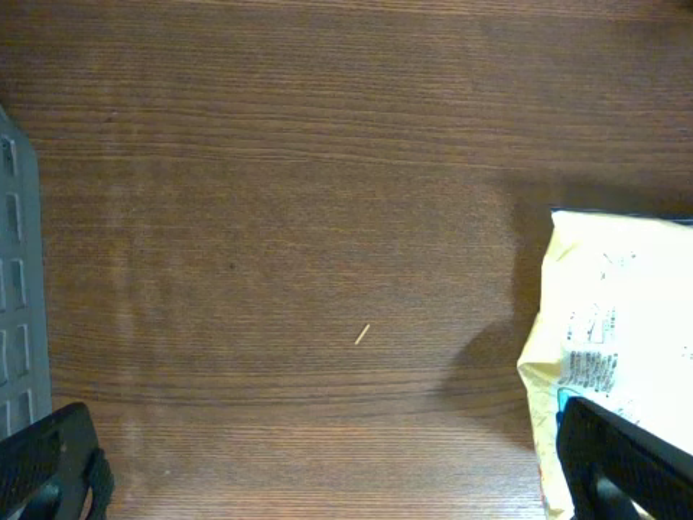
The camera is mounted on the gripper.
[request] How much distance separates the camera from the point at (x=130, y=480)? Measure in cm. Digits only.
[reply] 30.6
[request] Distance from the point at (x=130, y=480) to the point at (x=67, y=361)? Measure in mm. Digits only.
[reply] 90
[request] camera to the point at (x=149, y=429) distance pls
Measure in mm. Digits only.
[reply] 307
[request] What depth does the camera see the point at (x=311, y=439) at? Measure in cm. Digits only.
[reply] 31.4
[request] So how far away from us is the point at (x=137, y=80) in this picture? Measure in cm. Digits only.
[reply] 30.9
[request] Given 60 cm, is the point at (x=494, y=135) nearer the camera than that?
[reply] Yes
